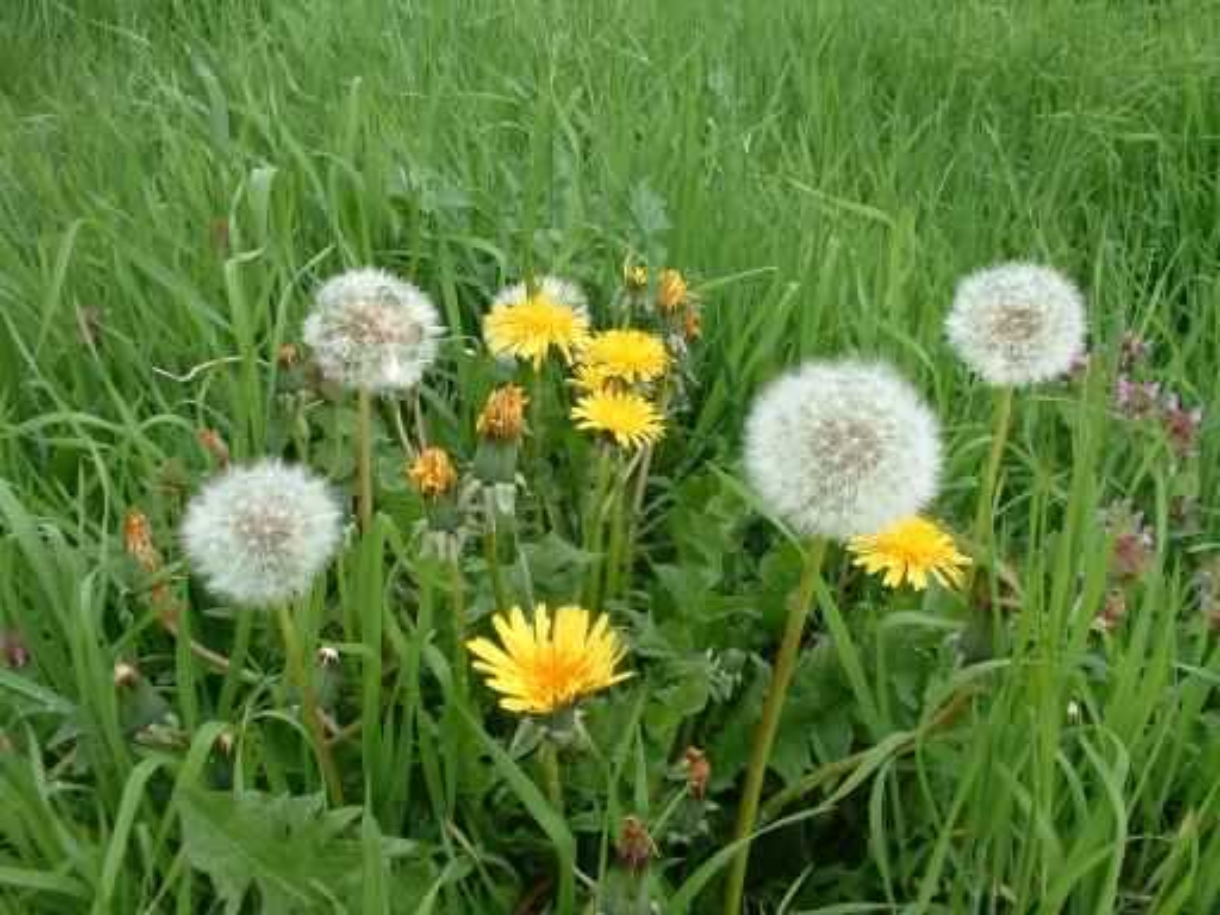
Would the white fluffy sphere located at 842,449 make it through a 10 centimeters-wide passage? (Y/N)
Y.

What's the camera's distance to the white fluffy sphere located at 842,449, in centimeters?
58 centimeters.

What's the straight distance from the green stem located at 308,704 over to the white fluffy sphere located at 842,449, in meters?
0.17 meters.

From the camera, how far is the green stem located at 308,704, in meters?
0.62 meters.

